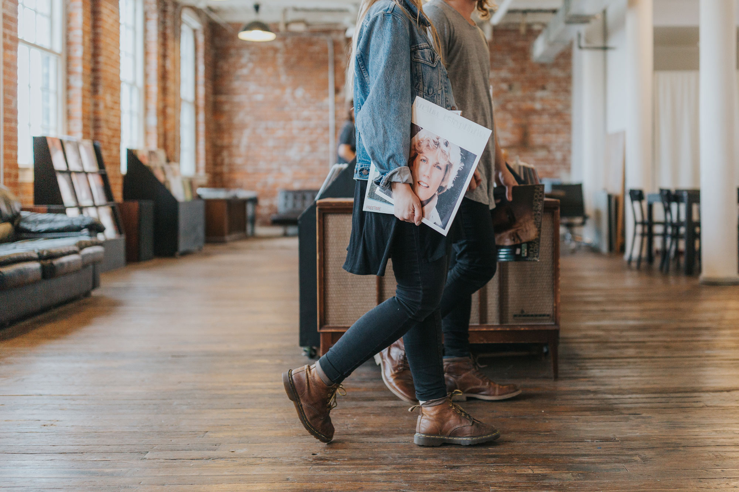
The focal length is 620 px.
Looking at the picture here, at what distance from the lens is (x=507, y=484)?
1552 millimetres

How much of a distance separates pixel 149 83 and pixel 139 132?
755 mm

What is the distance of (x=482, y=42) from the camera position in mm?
2043

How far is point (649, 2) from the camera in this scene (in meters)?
6.97

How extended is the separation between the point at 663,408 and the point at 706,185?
3.91 metres

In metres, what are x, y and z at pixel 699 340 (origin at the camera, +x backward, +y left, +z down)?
(-3.18, -1.69, 0.48)

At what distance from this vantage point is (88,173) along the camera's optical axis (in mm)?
6371

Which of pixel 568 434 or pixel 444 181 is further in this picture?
pixel 568 434

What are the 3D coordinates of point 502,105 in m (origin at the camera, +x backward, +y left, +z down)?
(-12.06, -2.59, -2.76)

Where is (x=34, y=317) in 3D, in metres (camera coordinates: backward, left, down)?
(-3.85, 2.09, 0.45)

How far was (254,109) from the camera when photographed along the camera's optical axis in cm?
1220

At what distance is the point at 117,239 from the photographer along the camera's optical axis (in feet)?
20.7

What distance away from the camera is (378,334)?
1.70 metres

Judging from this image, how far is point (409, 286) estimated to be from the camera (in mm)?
1656

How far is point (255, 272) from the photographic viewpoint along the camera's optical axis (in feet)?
19.9

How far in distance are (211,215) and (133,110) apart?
74.5 inches

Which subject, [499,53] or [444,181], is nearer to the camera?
[444,181]

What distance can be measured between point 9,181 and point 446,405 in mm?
5431

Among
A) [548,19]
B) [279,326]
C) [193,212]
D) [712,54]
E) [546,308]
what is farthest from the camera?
[548,19]

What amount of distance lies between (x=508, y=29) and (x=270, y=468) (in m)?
11.8

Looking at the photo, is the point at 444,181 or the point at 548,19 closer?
the point at 444,181

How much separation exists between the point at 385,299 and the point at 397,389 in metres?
0.43

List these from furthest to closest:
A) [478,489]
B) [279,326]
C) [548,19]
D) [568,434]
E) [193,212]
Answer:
[548,19] > [193,212] > [279,326] > [568,434] > [478,489]
